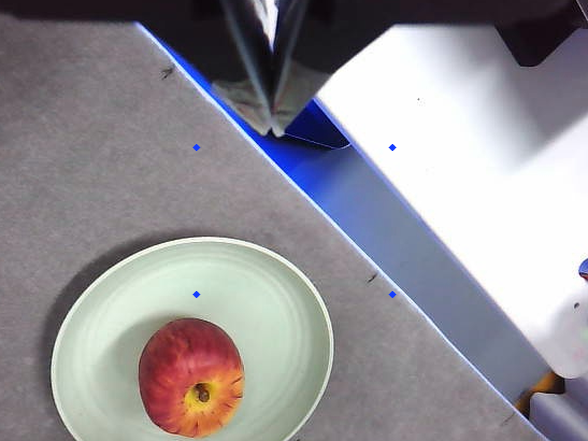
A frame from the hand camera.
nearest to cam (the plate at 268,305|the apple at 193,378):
apple
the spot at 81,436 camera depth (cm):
34
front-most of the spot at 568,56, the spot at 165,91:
spot at 165,91
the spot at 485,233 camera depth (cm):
42
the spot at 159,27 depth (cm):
8
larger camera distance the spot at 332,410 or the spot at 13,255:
spot at 332,410
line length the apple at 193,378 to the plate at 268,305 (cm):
9
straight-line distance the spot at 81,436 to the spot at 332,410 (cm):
20
